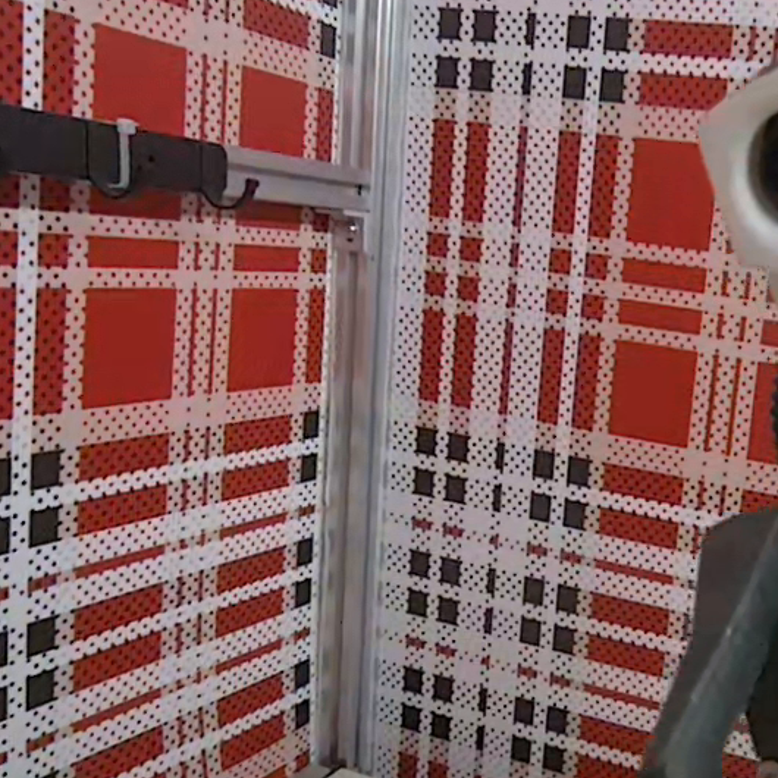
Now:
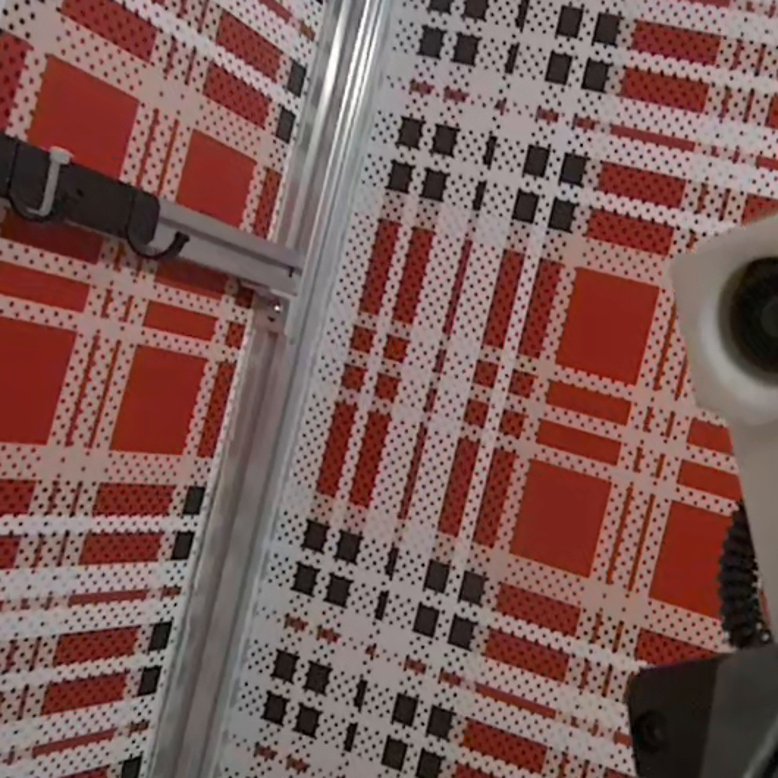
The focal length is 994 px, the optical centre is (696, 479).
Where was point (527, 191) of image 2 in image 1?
[574, 66]
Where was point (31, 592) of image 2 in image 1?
[186, 532]
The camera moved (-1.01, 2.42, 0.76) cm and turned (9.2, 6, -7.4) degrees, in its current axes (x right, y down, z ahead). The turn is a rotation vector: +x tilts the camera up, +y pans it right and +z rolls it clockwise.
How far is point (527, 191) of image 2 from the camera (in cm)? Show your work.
In image 1: (574, 66)
Lens distortion: small, but non-square pixels can throw off triangulation
Estimated depth ≈ 76.0 cm
